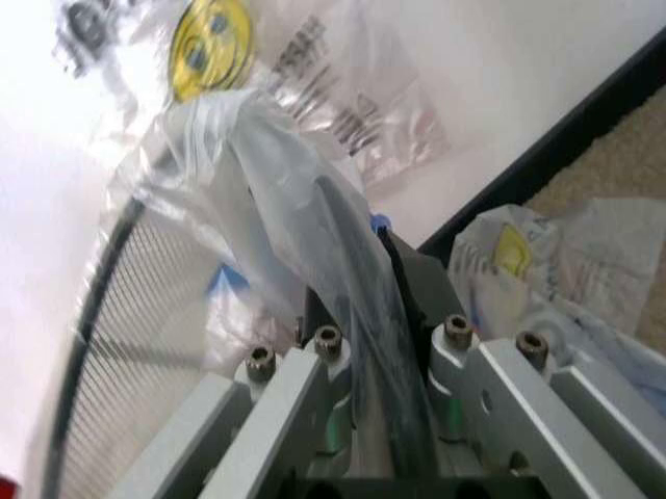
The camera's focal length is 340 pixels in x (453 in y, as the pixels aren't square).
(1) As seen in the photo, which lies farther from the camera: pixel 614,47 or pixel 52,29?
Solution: pixel 614,47
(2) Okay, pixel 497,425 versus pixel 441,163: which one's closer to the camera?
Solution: pixel 497,425
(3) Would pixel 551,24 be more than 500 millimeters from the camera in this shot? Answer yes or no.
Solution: no
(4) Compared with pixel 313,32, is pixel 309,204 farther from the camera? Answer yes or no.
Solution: no
